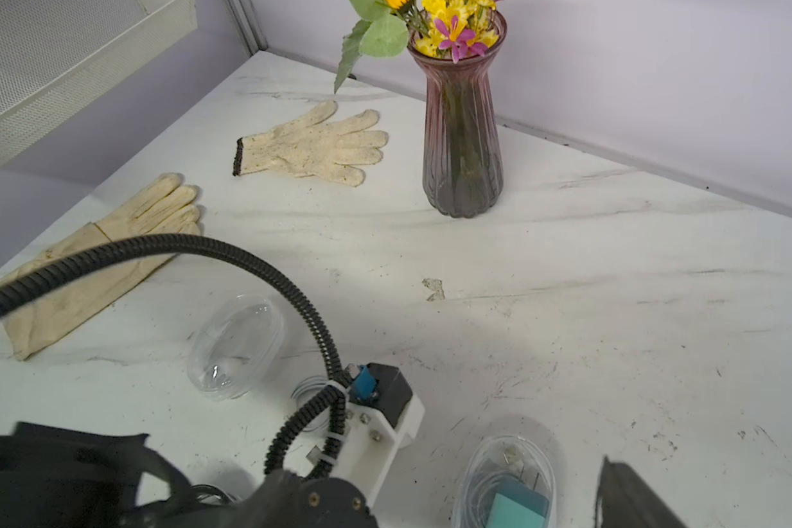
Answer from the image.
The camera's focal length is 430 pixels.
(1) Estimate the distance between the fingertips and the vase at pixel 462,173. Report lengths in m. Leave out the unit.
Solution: 0.433
